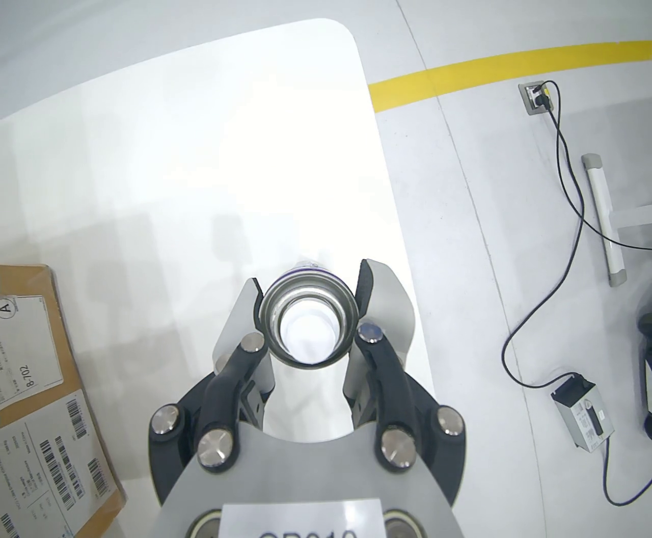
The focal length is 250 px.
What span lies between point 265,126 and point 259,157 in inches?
2.91

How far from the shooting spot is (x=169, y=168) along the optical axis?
51.6 cm

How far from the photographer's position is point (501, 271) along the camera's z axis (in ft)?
2.571

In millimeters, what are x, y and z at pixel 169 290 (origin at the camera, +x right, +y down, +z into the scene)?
(-304, 38, 506)

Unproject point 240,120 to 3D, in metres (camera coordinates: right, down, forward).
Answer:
(-0.167, -0.326, 0.521)

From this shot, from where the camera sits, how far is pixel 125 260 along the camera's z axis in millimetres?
509

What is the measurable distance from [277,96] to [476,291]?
2.599 feet

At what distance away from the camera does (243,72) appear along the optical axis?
52.4 cm

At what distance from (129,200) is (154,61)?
0.331m

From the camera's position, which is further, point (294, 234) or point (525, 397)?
point (525, 397)

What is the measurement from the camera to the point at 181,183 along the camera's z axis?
51.4 cm

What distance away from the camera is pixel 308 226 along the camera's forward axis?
0.510 metres

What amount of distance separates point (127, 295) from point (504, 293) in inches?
40.89

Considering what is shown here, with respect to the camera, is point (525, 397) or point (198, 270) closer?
point (198, 270)

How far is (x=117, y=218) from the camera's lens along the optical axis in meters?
0.511

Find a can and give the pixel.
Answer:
(308, 328)

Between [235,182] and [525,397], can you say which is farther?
[525,397]

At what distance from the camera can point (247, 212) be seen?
1.679 feet
